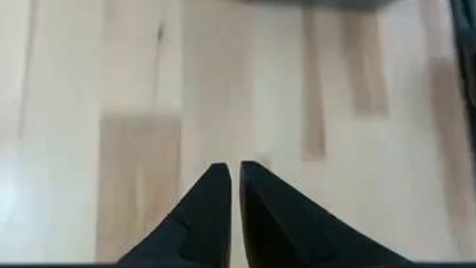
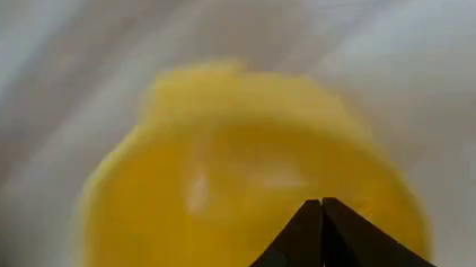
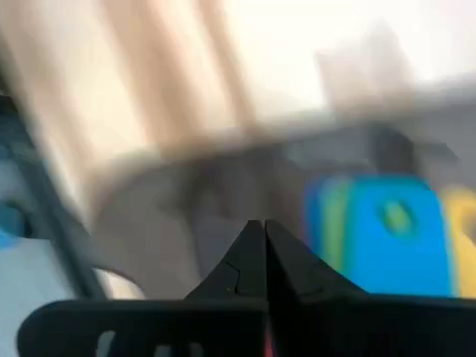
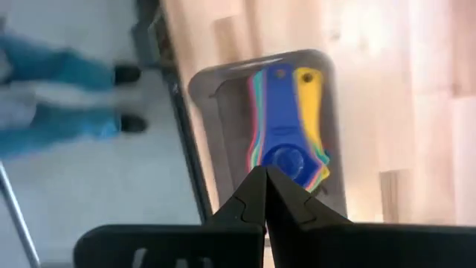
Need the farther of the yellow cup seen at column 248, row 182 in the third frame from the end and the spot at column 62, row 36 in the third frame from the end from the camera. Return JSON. {"answer": "spot at column 62, row 36 in the third frame from the end"}
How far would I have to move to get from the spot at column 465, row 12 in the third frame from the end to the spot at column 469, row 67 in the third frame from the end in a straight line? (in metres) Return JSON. {"answer_m": 0.015}
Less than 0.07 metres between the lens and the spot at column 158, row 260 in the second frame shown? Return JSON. {"answer": false}
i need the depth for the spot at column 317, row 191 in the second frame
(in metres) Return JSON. {"answer_m": 0.123}
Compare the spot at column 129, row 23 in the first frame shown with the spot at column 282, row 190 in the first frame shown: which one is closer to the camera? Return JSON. {"answer": "spot at column 282, row 190 in the first frame shown"}
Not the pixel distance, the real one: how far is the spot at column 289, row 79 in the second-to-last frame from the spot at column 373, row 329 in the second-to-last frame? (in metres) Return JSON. {"answer_m": 0.132}
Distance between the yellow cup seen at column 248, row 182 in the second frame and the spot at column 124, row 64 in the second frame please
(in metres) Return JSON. {"answer_m": 0.065}
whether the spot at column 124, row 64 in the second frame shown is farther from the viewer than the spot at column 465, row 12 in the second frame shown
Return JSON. {"answer": true}
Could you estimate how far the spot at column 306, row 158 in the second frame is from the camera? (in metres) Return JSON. {"answer_m": 0.122}
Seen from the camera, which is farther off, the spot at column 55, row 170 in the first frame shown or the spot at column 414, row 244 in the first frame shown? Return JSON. {"answer": "spot at column 414, row 244 in the first frame shown"}
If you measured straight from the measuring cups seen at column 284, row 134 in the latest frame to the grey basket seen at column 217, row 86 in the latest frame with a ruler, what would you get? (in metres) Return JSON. {"answer_m": 0.122}
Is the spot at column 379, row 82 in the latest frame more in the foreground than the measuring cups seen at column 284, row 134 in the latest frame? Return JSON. {"answer": false}
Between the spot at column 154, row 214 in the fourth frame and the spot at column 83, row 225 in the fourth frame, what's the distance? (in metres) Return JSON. {"answer_m": 0.459}
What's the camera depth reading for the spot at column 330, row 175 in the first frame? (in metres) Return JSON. {"answer_m": 0.255}
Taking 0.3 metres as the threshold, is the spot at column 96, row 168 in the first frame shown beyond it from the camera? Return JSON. {"answer": false}
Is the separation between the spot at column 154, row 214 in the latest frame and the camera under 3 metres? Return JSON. {"answer": true}
